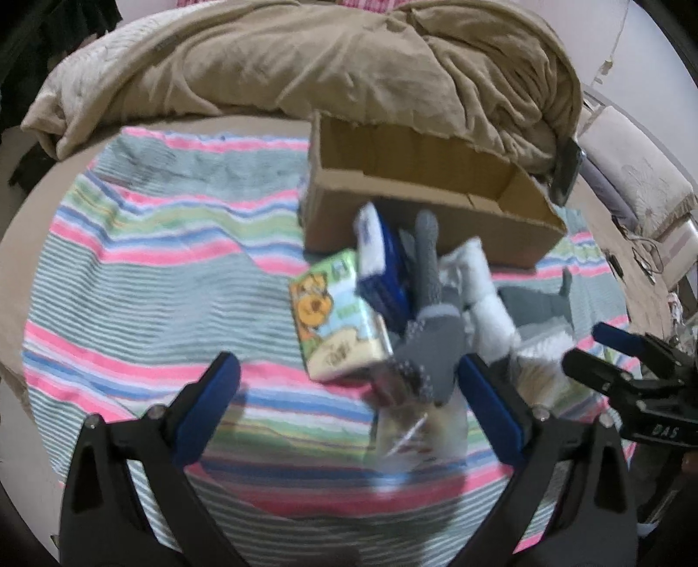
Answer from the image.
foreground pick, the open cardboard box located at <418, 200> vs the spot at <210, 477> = spot at <210, 477>
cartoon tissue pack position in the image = <336, 318>
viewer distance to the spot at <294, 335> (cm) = 16.0
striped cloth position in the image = <144, 270>
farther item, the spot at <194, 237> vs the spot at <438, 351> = spot at <194, 237>
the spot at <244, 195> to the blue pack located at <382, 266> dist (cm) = 19.4
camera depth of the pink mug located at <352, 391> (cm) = not in the image
